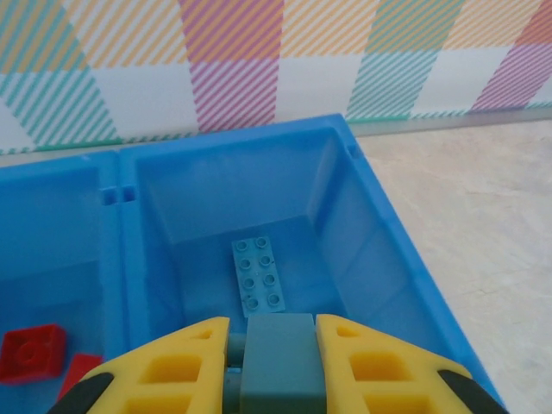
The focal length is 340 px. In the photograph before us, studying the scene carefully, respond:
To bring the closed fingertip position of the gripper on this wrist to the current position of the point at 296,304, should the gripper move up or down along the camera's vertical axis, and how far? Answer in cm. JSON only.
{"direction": "down", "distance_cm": 4.3}

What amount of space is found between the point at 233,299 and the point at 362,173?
14.2cm

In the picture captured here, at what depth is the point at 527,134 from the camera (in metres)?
0.410

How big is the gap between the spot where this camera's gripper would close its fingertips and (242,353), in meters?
0.014

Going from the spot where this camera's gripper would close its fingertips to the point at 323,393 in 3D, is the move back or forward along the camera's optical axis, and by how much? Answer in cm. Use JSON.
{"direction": "back", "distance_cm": 2.6}

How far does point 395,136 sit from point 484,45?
0.132 meters

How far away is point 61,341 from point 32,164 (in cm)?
12.7

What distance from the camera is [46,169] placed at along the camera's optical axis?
197mm

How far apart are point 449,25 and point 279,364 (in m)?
0.385

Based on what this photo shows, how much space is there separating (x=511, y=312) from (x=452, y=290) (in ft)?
0.163

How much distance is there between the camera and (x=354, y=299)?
0.823 feet

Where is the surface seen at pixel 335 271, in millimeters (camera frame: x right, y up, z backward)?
(52, -52, -278)

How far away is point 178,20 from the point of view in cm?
28.4

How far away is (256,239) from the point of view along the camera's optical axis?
289 mm

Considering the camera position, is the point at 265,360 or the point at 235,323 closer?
the point at 265,360

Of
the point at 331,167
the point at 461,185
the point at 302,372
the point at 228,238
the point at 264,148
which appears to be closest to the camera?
the point at 302,372

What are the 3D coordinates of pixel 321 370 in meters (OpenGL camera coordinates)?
(0.011, -0.035, -0.072)

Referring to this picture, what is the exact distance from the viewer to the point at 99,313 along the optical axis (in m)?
0.260

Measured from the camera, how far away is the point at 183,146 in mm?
214

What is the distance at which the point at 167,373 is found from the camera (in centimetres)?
7.1

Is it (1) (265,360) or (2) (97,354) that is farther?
(2) (97,354)

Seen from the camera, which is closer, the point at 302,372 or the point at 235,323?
the point at 302,372

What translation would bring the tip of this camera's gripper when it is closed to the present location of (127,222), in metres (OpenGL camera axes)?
(-0.078, 0.028, -0.089)

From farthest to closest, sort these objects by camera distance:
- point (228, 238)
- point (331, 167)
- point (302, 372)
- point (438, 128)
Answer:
point (438, 128) > point (228, 238) > point (331, 167) > point (302, 372)

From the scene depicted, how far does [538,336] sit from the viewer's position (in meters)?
0.274

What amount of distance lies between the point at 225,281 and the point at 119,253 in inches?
4.75

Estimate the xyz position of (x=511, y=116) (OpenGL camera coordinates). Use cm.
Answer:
(31.6, 12.1, -44.1)
